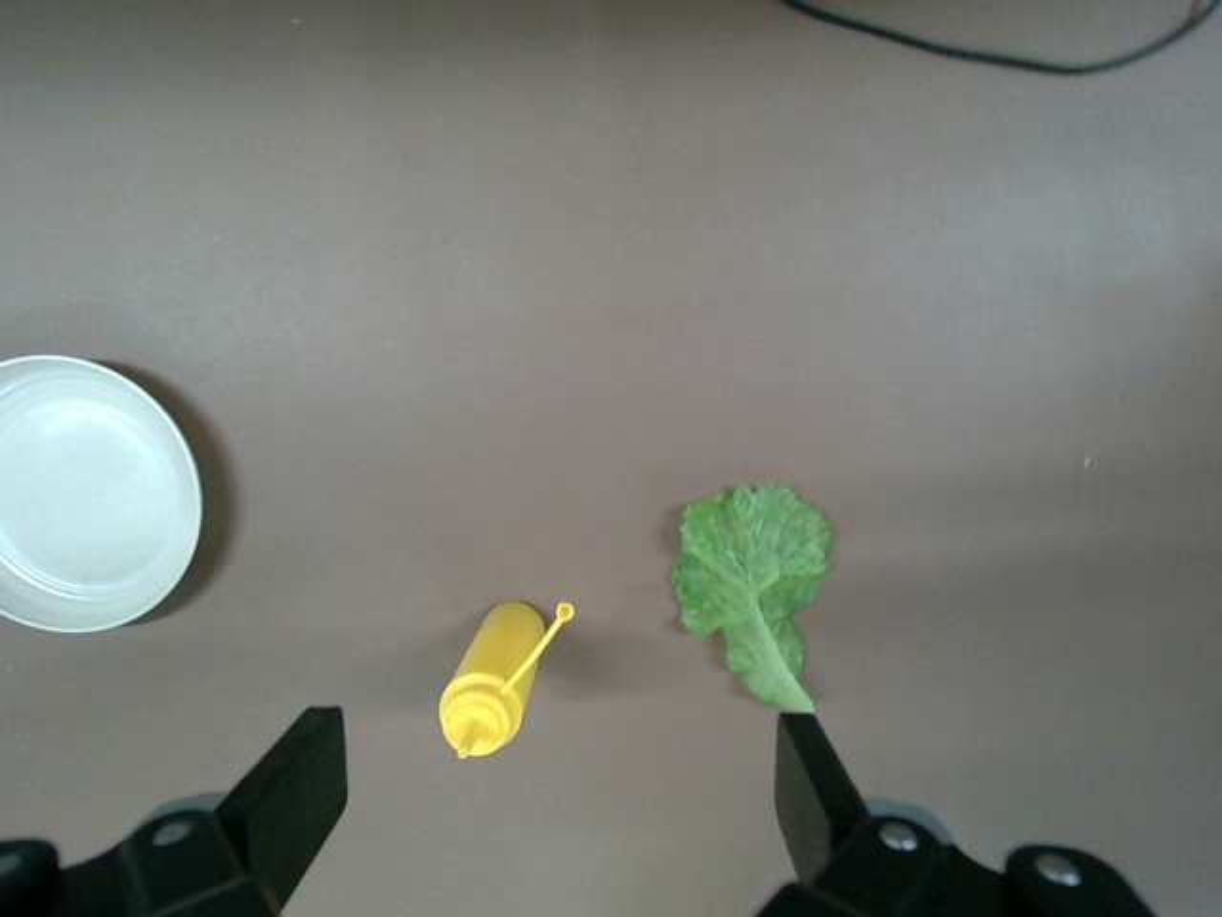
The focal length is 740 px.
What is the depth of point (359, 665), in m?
0.560
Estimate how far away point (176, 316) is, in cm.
52.5
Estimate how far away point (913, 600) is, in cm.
55.5
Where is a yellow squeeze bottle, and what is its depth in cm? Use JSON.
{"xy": [485, 696], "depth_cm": 40.9}
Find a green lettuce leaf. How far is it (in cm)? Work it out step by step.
Location: (753, 554)
Opposite edges: (739, 672), (759, 488)
Size in pixels = √((759 − 739)² + (672 − 488)²) = 185 px
Real size ≈ 13.7 cm
Distance from the camera = focal length × real size / size in pixels = 740 × 13.7 / 185 = 54.8 cm
